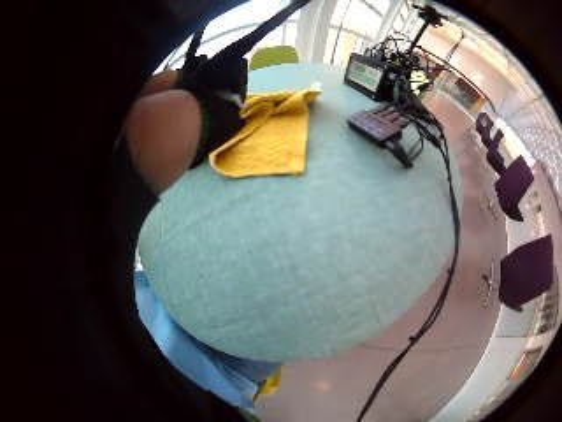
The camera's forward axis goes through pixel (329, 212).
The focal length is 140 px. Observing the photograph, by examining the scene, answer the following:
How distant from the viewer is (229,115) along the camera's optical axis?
138 millimetres

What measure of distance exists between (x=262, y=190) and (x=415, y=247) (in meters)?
0.193

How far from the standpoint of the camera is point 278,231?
0.448 ft

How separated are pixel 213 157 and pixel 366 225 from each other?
21.0cm

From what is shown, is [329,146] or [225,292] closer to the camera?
[225,292]

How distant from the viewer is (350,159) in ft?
0.603

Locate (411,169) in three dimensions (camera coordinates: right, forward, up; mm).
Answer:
(131, 199, 68)

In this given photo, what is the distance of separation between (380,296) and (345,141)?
206mm

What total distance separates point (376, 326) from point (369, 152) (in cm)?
22.2

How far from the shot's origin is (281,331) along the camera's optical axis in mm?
99

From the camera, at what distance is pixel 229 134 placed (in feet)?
0.517

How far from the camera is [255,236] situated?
0.430ft

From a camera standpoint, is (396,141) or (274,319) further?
(396,141)

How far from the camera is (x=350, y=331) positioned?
0.351 feet

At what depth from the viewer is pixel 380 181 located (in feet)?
0.598

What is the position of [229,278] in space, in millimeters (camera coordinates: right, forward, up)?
(-99, 110, -65)

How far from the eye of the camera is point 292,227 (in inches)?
5.52

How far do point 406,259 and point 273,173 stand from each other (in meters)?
0.187

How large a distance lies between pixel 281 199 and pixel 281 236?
1.58 inches

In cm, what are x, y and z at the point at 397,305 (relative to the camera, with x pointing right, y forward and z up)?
(7.3, 12.3, -9.9)
